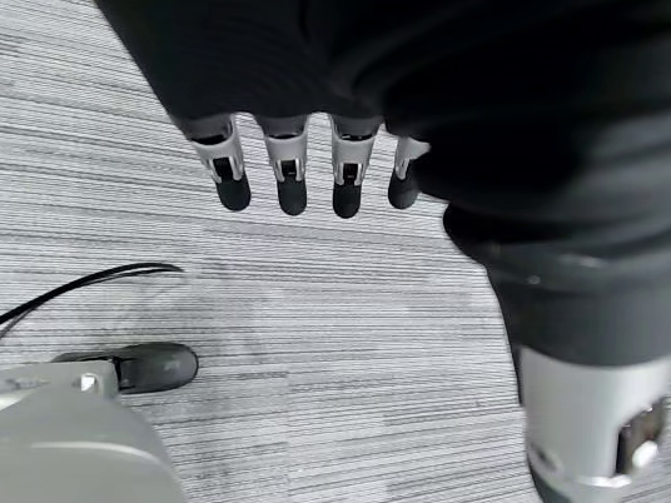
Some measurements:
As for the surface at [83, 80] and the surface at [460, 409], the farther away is the surface at [460, 409].
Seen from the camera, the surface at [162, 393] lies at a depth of 22.4 inches.
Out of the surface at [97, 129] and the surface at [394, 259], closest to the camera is the surface at [97, 129].
